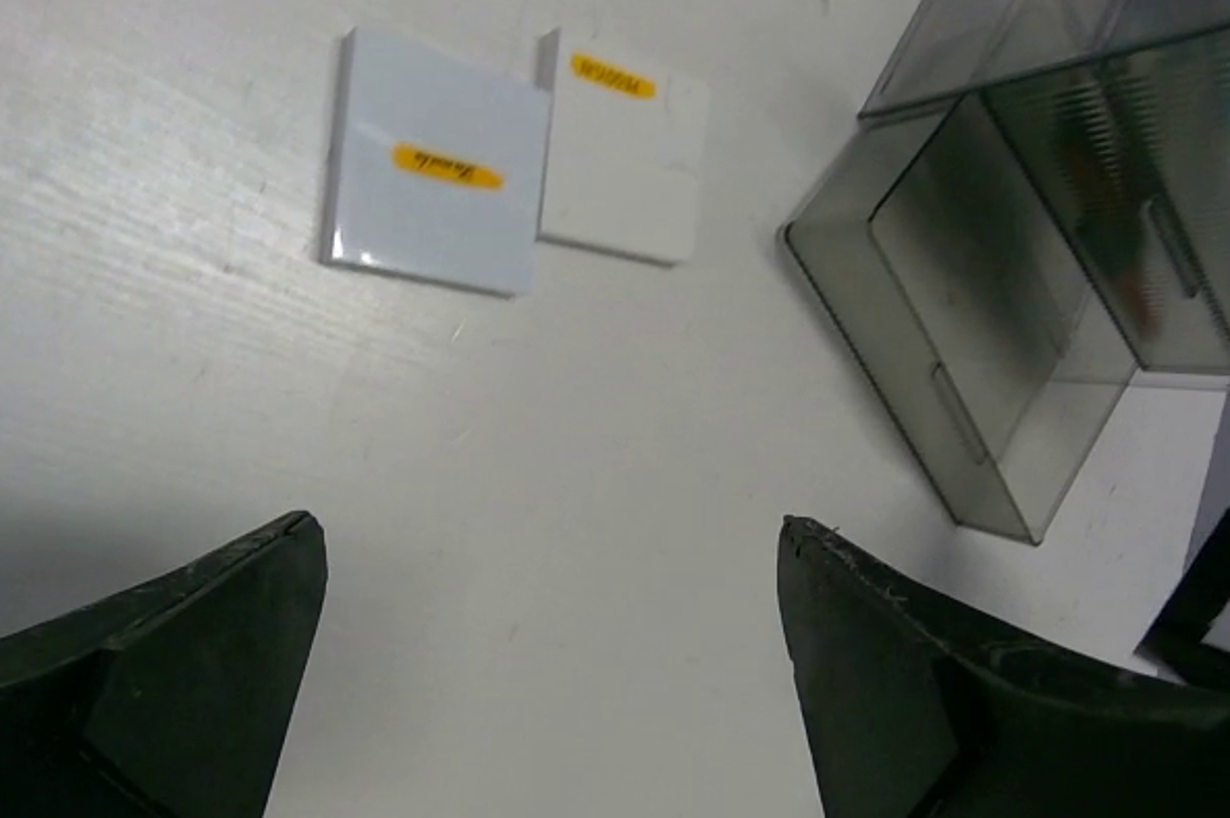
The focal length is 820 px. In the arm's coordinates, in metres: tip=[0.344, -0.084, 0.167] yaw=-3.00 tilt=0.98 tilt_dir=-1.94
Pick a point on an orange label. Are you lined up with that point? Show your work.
Orange label: at (410, 158)
Going straight down, the gripper lands at: (295, 461)
Error right in the picture ≈ 0.038 m
Error up in the picture ≈ 0.103 m
Picture right, in the arm's axes = (cos(yaw), sin(yaw)) = (cos(-3.00), sin(-3.00)) = (-0.990, -0.141)
Picture up, in the arm's axes = (-sin(yaw), cos(yaw)) = (0.141, -0.990)
Move = error right · picture right + error up · picture up = 0.038 · (-0.990, -0.141) + 0.103 · (0.141, -0.990) = (-0.023, -0.107) m
Target = tip + move = (0.344, -0.084) + (-0.023, -0.107) = (0.321, -0.191) m
Distance to move = √((-0.023)² + (-0.107)²) = 0.109 m
Lined up (within 0.02 m)? 0.109 ≥ 0.02, so no
